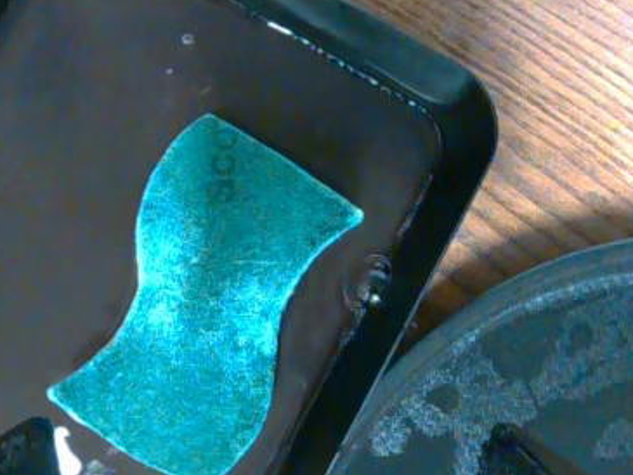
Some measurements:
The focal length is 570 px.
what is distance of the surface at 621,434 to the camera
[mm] 249 mm.
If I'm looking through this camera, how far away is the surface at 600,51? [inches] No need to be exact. 10 in.
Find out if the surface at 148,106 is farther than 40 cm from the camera No.
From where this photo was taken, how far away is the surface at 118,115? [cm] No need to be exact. 22 cm.
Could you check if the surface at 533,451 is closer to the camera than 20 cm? Yes.
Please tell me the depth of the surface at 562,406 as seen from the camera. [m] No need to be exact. 0.24 m.
